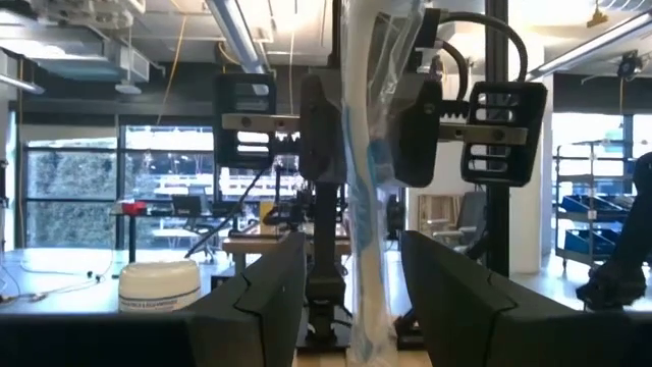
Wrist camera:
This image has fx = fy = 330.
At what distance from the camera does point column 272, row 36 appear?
About 384 cm.
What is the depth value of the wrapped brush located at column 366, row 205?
About 11 cm.
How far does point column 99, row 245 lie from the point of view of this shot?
About 451 cm.
